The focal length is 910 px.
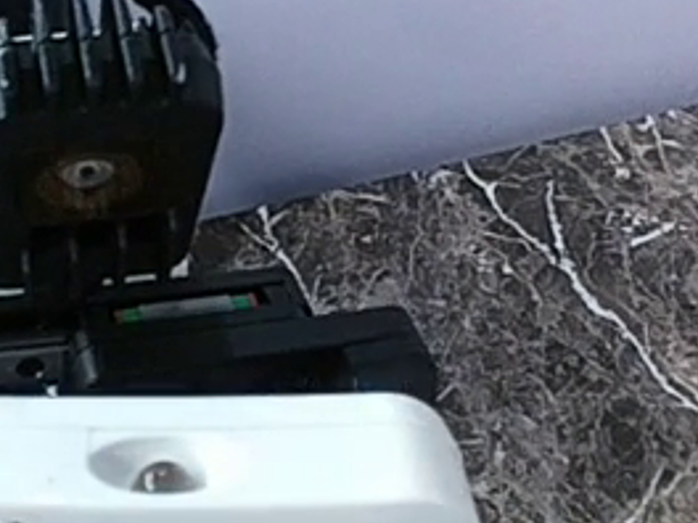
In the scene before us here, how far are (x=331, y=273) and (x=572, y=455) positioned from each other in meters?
0.219

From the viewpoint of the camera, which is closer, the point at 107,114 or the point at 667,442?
the point at 107,114

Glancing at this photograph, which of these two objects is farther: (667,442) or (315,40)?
(315,40)

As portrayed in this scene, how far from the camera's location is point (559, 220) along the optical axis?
2.098 feet

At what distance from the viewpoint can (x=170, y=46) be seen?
114mm

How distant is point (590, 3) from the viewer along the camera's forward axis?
0.699 metres

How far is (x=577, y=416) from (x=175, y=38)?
1.453 feet

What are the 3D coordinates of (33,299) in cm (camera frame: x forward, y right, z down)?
(17.3, -6.3, 0.8)

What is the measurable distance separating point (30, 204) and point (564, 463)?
0.415 meters

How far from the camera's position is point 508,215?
0.649 meters

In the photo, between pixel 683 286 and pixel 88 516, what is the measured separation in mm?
560

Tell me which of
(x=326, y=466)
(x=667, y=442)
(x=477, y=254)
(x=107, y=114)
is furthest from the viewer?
(x=477, y=254)

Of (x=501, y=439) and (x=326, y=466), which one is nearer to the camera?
(x=326, y=466)

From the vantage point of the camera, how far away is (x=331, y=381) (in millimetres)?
180

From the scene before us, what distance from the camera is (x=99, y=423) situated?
0.075m

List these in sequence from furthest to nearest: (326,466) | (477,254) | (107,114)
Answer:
(477,254) → (107,114) → (326,466)

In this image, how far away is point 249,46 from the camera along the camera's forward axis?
2.149 ft

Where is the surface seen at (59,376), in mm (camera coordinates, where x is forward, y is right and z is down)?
(176, -58, 24)

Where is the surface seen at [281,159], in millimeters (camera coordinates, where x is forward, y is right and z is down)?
(718, -54, -81)

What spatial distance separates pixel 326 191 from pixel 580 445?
33.1cm

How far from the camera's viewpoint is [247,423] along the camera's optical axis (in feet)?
0.256

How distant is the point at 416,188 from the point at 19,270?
0.551 metres

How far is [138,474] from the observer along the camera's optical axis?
0.074 metres
